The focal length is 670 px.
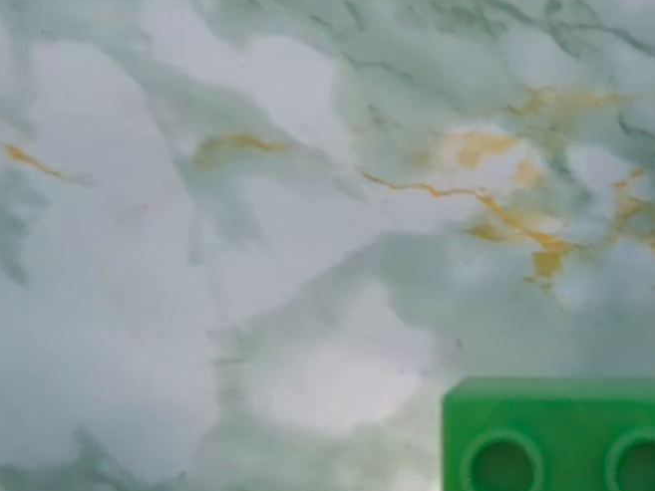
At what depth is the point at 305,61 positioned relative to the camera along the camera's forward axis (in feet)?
0.44

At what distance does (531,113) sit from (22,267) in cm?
10.5

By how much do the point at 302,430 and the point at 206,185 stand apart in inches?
1.92

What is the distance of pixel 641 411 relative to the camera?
2.58 inches

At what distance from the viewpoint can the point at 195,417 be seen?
0.15 metres

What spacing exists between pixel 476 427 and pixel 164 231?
0.300 feet

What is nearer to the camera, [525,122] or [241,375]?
[525,122]

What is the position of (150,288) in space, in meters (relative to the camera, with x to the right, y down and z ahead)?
(-0.032, 0.009, 0.151)

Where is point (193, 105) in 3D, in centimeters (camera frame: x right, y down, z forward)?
(-2.2, -2.4, 14.3)

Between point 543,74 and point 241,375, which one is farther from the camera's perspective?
point 241,375

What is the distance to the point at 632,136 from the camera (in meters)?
0.12

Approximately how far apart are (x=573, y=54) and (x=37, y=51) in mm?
99

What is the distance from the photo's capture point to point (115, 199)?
15.1cm

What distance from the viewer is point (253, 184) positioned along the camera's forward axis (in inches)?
5.57

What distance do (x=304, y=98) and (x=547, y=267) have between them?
0.05m

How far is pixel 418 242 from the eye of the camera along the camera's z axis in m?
0.13

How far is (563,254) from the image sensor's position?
0.12 m

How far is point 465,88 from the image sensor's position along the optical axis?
0.13 m

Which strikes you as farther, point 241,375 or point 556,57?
point 241,375

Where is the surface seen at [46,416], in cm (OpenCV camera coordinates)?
(-5.5, 3.5, 16.2)
